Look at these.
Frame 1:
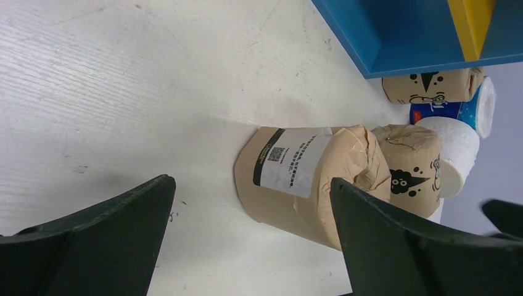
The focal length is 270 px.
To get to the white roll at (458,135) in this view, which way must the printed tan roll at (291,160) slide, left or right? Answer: right
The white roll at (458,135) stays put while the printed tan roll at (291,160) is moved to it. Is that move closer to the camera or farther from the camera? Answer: farther
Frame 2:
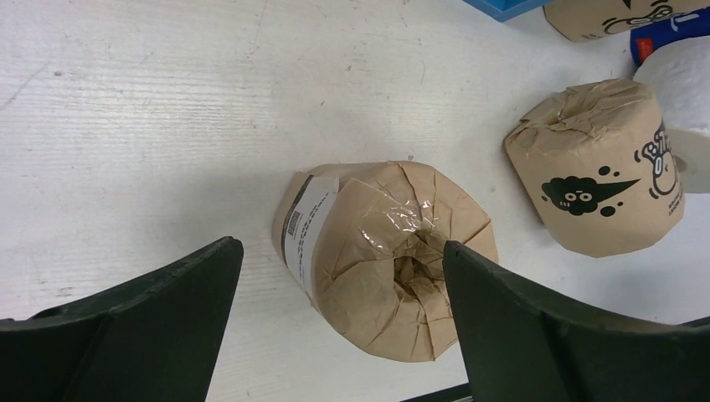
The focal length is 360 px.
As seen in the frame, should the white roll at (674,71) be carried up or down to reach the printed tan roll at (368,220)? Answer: down
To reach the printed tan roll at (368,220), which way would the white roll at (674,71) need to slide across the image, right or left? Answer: left
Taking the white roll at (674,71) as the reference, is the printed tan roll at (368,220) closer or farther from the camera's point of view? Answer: closer
